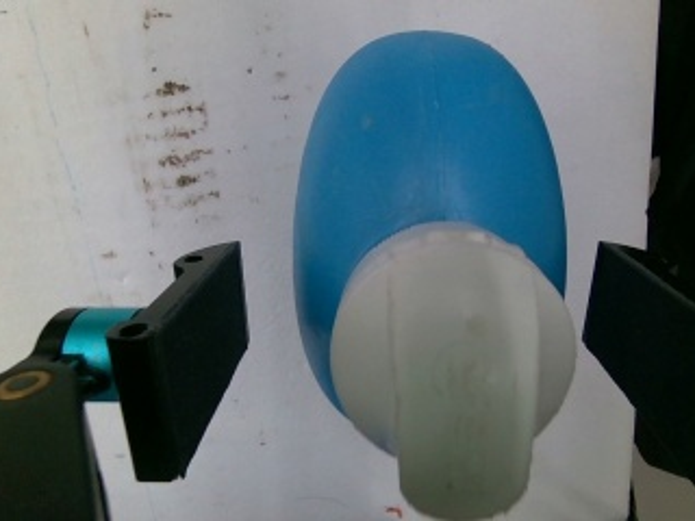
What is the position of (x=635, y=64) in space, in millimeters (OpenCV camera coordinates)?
(141, -96, 221)

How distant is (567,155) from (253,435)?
237 millimetres

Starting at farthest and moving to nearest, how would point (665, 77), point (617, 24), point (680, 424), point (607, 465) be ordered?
point (607, 465) > point (665, 77) > point (617, 24) > point (680, 424)

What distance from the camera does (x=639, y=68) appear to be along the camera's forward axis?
222 millimetres

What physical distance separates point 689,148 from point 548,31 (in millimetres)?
109

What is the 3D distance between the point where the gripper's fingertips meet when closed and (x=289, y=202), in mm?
149

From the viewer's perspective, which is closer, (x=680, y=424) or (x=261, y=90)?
(x=680, y=424)

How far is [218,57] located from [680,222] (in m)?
0.27

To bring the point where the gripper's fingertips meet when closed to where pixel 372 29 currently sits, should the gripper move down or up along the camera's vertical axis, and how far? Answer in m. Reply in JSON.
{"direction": "up", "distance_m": 0.119}

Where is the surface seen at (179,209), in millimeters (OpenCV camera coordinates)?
(-88, -27, 254)

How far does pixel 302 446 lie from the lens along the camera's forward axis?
285mm

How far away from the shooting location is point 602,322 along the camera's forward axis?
10.3cm

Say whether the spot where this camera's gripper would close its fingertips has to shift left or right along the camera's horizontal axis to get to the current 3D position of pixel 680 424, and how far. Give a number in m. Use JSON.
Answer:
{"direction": "right", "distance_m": 0.039}

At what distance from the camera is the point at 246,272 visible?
0.26 m

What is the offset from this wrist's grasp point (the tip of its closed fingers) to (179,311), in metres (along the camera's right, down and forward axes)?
(-0.044, 0.001, -0.034)

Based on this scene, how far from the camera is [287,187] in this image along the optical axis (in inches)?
9.73

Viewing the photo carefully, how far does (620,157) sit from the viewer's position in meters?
0.23

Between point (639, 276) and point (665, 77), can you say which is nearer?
point (639, 276)

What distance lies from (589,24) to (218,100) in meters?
0.18

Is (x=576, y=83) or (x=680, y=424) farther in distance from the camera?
(x=576, y=83)

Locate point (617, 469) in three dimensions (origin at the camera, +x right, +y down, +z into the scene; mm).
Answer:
(165, 128, 276)

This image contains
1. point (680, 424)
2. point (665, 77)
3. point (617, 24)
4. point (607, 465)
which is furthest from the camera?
point (607, 465)

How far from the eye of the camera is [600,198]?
9.38 inches

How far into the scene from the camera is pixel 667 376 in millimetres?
78

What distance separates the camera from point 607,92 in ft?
0.74

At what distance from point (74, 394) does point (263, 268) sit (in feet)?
0.64

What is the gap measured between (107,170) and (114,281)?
60mm
